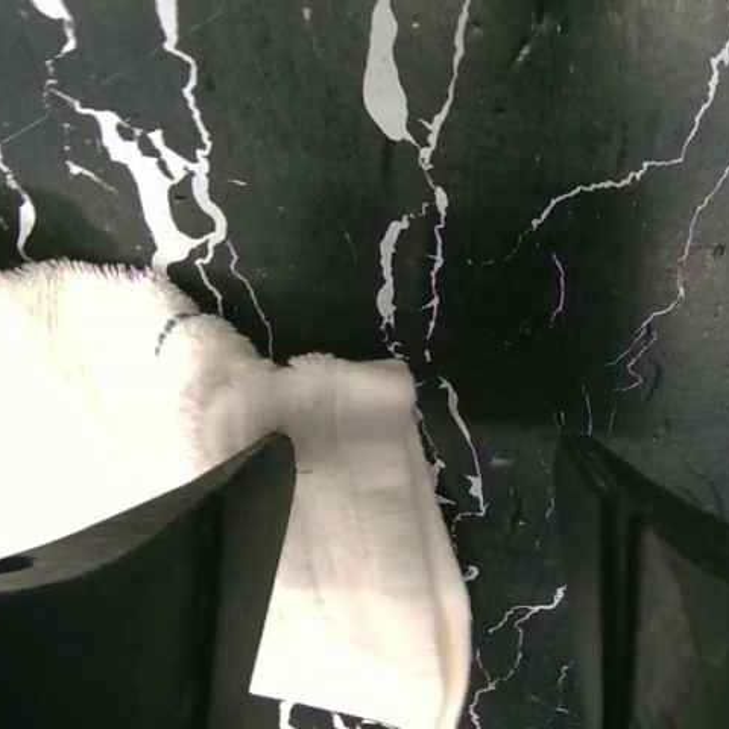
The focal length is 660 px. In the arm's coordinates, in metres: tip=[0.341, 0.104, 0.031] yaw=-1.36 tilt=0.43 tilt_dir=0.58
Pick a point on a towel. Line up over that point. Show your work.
Towel: pixel (35, 391)
Going straight down, the gripper lands at: (437, 405)
Offset right in the image ≈ -0.098 m
Offset up in the image ≈ 0.005 m
Image right, in the arm's axes = (cos(yaw), sin(yaw)) = (cos(-1.36), sin(-1.36)) = (0.209, -0.978)
Image up, in the arm's axes = (-sin(yaw), cos(yaw)) = (0.978, 0.209)
Move = offset right × image right + offset up × image up = -0.098 × (0.209, -0.978) + 0.005 × (0.978, 0.209) = (-0.016, 0.097) m
Goal = tip + move = (0.341, 0.104) + (-0.016, 0.097) = (0.325, 0.201) m
Distance to move = √((-0.016)² + 0.097²) = 0.098 m
Already lined up (within 0.02 m)? 0.098 ≥ 0.02, so no
